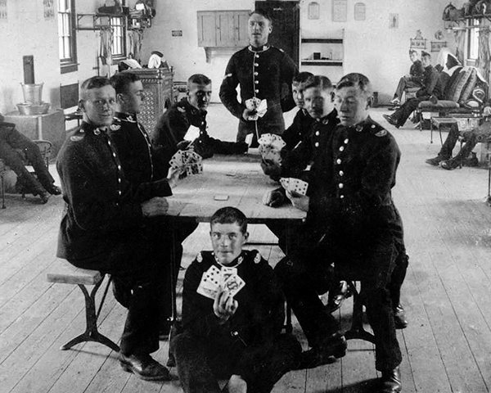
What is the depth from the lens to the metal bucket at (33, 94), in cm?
837.5
